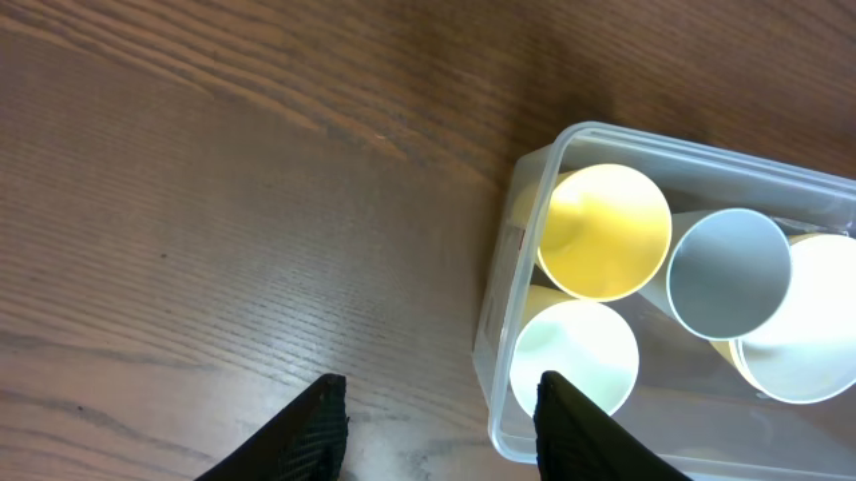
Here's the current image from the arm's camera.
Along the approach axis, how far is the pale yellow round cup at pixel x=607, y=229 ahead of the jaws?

About 18.9 cm along the axis.

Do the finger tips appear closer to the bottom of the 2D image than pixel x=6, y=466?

No.

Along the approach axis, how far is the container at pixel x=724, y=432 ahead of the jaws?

About 18.8 cm along the axis.

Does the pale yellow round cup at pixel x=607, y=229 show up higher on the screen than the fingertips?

Yes.

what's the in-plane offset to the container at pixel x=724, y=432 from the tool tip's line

Roughly 25.0 cm to the right and 23.6 cm down.

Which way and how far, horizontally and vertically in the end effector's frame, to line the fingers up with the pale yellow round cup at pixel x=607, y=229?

In the tool frame, pointing the fingers straight at the pale yellow round cup at pixel x=607, y=229 calls for a shift of 11.6 cm to the right and 4.6 cm down.

